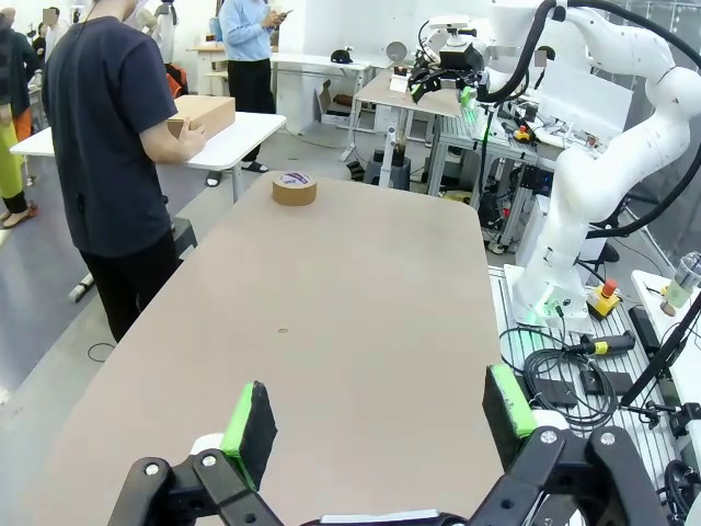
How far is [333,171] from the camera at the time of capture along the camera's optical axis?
3.439 metres

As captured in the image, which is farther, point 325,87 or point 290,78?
point 325,87

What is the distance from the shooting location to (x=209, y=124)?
1.284m

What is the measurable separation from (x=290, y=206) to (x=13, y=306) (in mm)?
1864

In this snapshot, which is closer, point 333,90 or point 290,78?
point 290,78

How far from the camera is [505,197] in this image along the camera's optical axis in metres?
2.804

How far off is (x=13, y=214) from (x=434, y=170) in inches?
117.95

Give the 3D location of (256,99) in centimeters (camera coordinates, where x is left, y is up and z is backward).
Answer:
(66.4, 122.8, -264.4)

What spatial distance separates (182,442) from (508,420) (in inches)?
17.59

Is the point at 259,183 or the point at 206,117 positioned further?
the point at 206,117

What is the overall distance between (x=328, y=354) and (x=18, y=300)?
208.6 cm

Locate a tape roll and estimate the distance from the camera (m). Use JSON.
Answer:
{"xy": [294, 190], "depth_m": 0.918}

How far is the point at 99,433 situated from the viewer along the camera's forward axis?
417mm

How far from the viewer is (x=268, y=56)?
255.3 centimetres

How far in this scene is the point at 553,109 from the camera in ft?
6.911

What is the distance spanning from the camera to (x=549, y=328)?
2.897 feet

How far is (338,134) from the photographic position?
14.129ft

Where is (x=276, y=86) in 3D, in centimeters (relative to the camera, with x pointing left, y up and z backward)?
(76.0, 192.8, -384.0)
